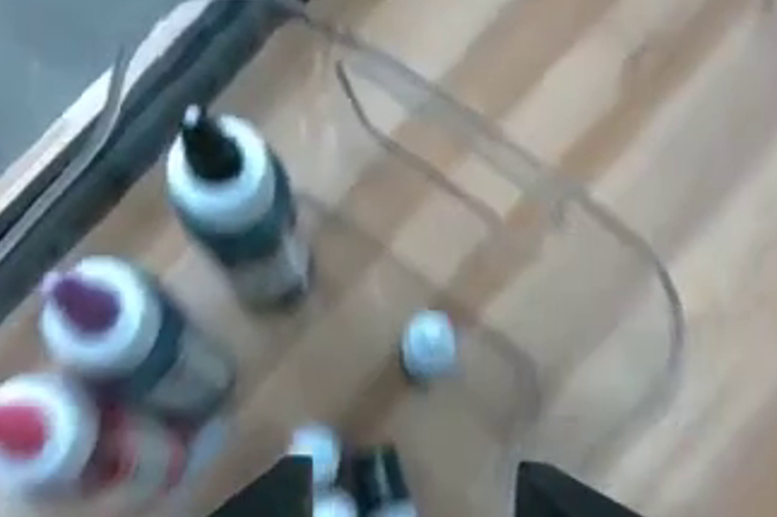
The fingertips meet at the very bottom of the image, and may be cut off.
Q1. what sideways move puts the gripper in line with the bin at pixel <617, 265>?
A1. Estimate: 8.8 centimeters to the right.

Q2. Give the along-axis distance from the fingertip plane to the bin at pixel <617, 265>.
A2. Something like 19.6 centimeters.

